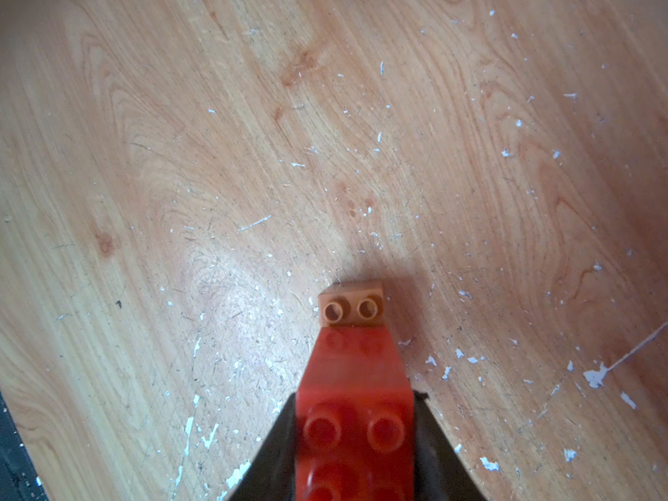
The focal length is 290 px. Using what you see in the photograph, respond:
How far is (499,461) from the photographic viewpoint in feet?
0.55

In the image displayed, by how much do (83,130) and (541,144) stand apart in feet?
1.01

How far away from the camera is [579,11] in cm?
15.8

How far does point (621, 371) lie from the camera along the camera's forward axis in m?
0.15

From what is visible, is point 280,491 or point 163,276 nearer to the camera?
point 280,491

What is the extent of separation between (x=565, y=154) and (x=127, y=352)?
30.5 centimetres

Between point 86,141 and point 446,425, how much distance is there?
0.30 m

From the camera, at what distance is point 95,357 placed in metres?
0.21

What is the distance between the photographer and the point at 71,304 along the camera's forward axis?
21.8cm

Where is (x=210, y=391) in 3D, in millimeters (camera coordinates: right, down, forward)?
(-80, 86, 199)

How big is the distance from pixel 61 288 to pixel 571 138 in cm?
34.8

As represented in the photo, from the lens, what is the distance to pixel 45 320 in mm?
222

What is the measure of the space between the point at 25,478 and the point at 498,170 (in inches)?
14.80

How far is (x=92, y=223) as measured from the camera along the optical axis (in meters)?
0.21

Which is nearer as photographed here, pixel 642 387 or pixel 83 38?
pixel 642 387

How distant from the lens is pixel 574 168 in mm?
159

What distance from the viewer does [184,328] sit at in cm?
20.2

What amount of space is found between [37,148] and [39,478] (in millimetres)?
218

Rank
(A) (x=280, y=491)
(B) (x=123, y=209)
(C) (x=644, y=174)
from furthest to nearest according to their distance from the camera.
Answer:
(B) (x=123, y=209) > (C) (x=644, y=174) > (A) (x=280, y=491)

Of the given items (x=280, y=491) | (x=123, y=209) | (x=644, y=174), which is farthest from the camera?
(x=123, y=209)

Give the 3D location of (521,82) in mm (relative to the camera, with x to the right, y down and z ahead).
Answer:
(113, -95, 164)

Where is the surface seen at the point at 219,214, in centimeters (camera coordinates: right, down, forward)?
(-7.5, -2.3, 19.8)

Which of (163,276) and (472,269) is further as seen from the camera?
(163,276)
